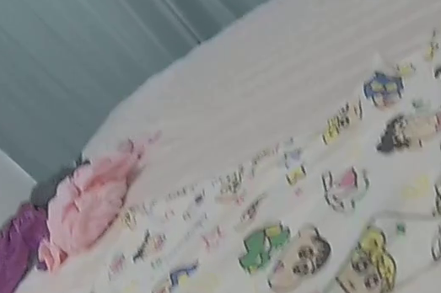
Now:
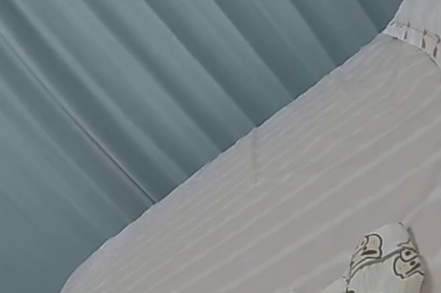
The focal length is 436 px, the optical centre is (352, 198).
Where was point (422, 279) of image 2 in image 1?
out of view
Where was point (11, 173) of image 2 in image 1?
[60, 12]
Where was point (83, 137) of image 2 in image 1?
out of view
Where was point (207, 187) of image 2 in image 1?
[265, 20]
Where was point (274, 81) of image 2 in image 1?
out of view
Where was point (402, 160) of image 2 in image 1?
out of view
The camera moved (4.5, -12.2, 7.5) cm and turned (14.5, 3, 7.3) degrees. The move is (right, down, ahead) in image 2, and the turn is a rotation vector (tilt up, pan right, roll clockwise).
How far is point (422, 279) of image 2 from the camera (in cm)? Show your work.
In image 1: out of view, so can't triangulate
Estimated depth ≈ 32.9 cm
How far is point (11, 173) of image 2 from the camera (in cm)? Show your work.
In image 1: (60, 12)
Lens distortion: too large to triangulate
Estimated depth ≈ 165.0 cm
